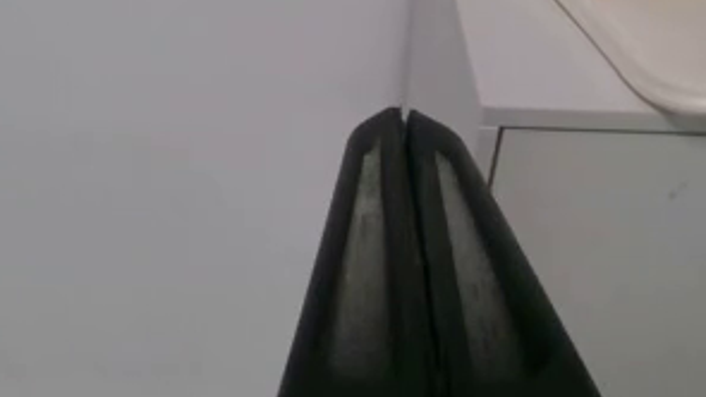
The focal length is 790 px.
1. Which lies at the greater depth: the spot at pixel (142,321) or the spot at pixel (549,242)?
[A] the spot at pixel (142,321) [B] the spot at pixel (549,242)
A
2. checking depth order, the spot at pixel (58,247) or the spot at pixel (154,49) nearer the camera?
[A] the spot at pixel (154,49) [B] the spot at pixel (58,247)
A
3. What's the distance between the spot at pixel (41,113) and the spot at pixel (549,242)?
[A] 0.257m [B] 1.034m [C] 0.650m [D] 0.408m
D
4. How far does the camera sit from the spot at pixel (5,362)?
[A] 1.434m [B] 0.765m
B
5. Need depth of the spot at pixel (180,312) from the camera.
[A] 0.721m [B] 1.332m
A
